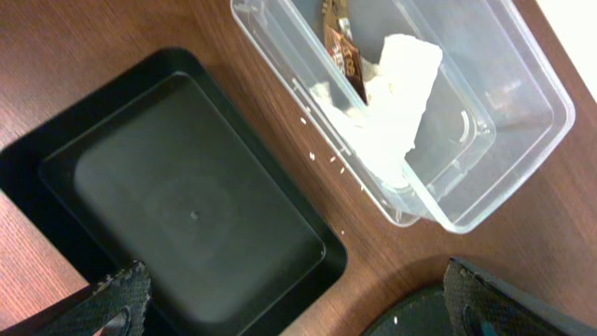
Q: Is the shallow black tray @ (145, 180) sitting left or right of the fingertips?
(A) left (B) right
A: (A)
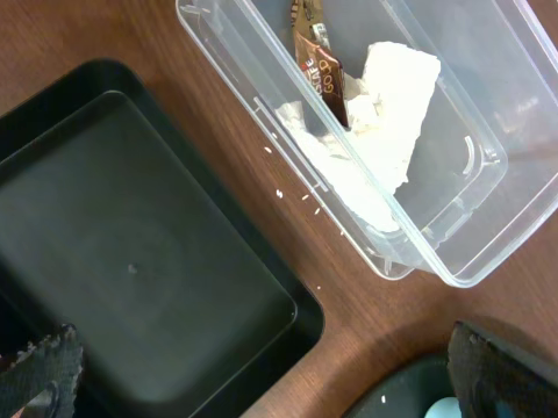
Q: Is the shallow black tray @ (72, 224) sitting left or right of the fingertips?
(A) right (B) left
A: (B)
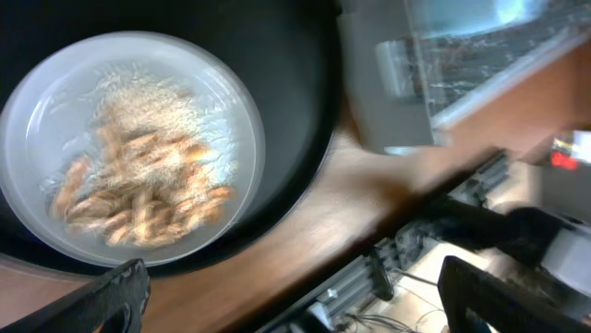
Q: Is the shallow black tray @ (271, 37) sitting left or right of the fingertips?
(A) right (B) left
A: (B)
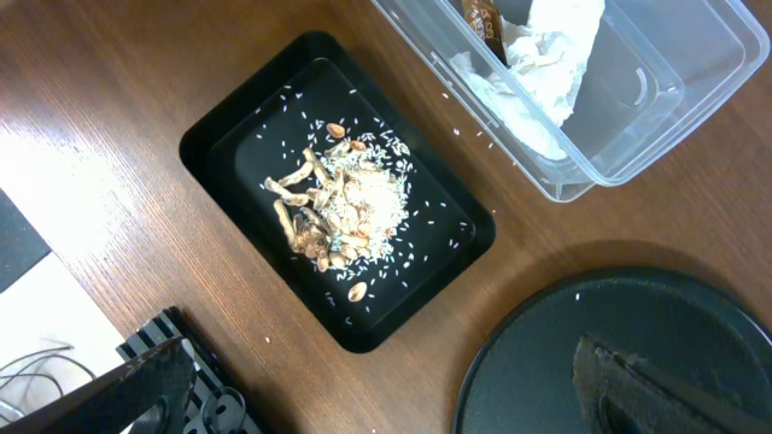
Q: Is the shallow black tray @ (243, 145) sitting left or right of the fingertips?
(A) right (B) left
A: (B)
